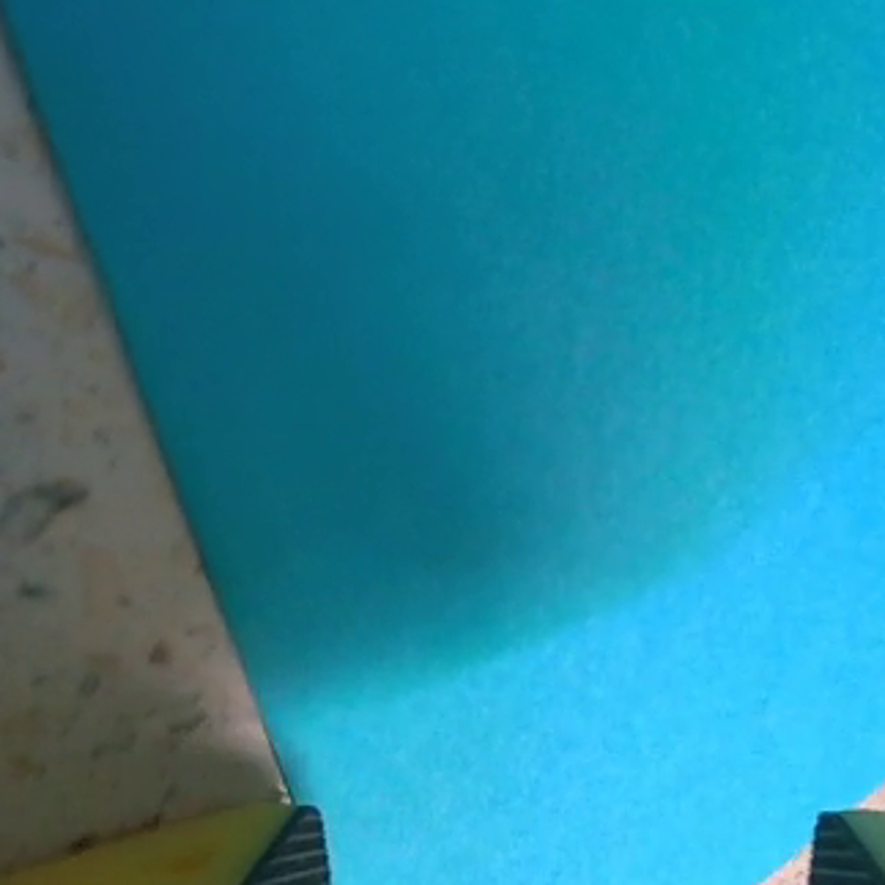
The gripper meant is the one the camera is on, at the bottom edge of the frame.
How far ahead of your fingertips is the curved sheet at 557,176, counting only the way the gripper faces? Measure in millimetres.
20 mm.
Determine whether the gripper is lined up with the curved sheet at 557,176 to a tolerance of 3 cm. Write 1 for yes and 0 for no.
0
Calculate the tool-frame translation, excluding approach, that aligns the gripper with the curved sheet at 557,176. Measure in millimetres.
Left 1 mm, then up 54 mm.
